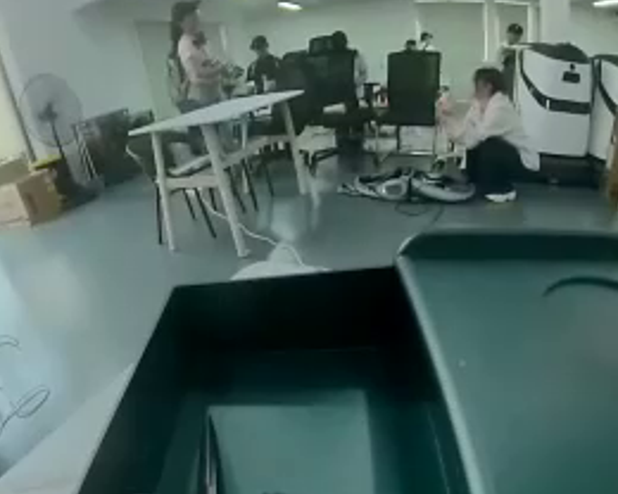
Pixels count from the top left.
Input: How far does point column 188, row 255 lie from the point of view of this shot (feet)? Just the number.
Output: 6.6
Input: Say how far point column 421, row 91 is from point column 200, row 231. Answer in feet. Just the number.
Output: 7.5
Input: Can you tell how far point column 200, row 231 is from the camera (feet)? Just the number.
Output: 7.6
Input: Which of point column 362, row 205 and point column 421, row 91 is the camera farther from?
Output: point column 421, row 91
